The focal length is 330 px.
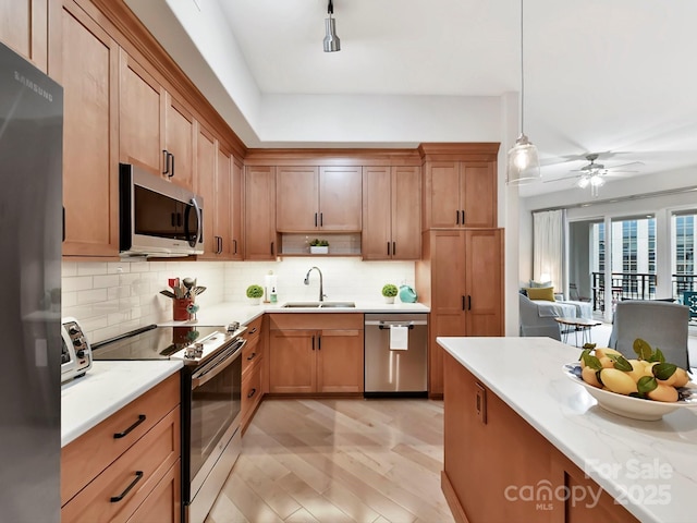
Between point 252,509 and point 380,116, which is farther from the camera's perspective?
point 380,116

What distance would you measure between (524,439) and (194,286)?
2395 mm

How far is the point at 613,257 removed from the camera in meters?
6.43

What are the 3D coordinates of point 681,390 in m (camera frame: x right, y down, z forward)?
(0.87, 0.34, 0.86)

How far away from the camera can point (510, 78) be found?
9.46 ft

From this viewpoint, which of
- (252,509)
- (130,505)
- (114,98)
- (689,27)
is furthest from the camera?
(689,27)

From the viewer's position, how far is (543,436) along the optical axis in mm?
933

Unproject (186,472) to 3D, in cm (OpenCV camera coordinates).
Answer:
(-75, 97, 151)

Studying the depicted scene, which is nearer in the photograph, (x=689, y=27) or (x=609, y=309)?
(x=689, y=27)

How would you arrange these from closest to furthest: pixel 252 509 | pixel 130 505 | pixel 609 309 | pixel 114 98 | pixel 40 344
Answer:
pixel 40 344 < pixel 130 505 < pixel 114 98 < pixel 252 509 < pixel 609 309

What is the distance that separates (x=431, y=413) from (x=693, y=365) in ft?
13.9

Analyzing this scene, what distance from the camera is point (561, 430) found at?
0.84 m

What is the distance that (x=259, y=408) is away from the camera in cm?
300

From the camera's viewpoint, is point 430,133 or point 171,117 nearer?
point 171,117

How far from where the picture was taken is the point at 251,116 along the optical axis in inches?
111

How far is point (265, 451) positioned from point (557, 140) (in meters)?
4.73

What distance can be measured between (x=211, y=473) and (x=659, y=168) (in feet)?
23.7

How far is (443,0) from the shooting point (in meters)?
2.01

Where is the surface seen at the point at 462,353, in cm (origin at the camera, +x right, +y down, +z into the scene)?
(55, 44, 157)

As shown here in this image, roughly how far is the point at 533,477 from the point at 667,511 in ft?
1.79

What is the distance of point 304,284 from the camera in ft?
12.3

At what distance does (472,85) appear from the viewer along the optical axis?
119 inches

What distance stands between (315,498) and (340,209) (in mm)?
2473
